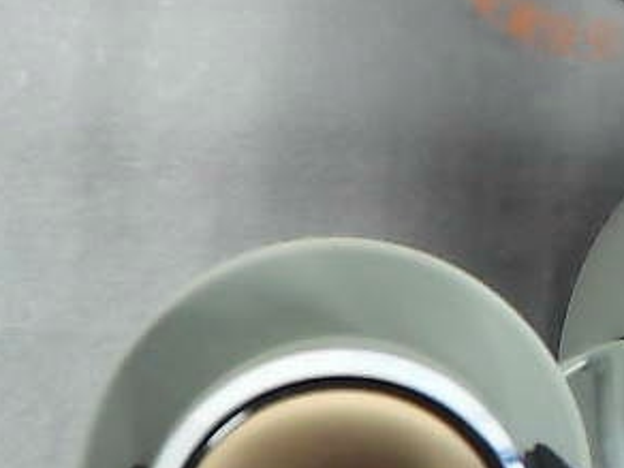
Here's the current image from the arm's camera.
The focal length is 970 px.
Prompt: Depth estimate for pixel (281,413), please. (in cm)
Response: 10.5 cm from the camera.

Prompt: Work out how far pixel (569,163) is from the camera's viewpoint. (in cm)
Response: Looks like 42.4 cm.

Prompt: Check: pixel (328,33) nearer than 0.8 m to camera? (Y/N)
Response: Y

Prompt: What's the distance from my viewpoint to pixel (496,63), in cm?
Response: About 43.7 cm.

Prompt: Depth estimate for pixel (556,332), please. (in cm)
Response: Around 41.0 cm.

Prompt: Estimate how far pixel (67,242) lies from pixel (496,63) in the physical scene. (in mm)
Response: Close to 209 mm.

